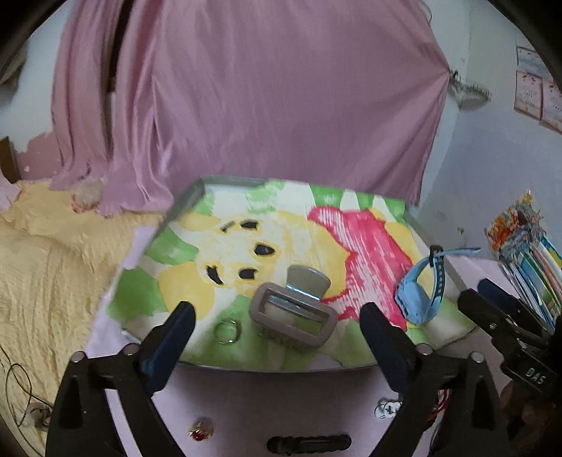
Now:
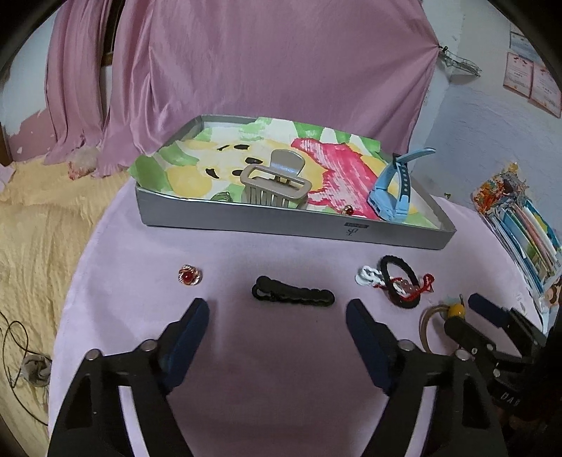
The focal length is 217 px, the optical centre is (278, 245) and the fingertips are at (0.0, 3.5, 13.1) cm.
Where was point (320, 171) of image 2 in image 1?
[342, 257]
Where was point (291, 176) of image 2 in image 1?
[311, 304]
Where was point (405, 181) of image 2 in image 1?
[441, 281]
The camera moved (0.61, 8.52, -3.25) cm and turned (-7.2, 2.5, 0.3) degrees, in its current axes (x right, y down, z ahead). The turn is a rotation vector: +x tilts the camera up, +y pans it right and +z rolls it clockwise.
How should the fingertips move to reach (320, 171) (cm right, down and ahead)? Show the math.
In image 1: (342, 257)
Lens distortion: too large to triangulate
Depth by eye ≈ 28.6 cm
Right of the camera ≈ 5.9 cm
Down from the camera ≈ -10.3 cm
Offset = (right, down, depth) − fingertips = (5.9, -10.3, 28.6) − (0.0, 3.5, 13.1) = (5.9, -13.8, 15.5) cm
Between the fingers? no
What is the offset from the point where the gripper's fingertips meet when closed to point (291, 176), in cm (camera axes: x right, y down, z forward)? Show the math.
In image 1: (311, 304)
Lens distortion: small
Corrected for the turn = (311, 304) rotated by (7.2, -2.5, -0.3) degrees = (301, 275)
Disparity in y = 275 − 176 = 99 px
Pixels from centre = 275 − 245 = 30 px
Depth = (focal length × move down − pixels from centre × move ahead) ÷ disparity = (217 × 8.52 − 30 × (-3.25)) ÷ 99 = (1848.84 − (-97.5)) ÷ 99 = 1946.34 ÷ 99 = 19.7 cm
Right of the camera ≈ 1.2 cm
Down from the camera ≈ -6.5 cm
Offset = (right, down, depth) − fingertips = (1.2, -6.5, 19.7) − (0.0, 3.5, 13.1) = (1.2, -10.0, 6.6) cm
Between the fingers? no
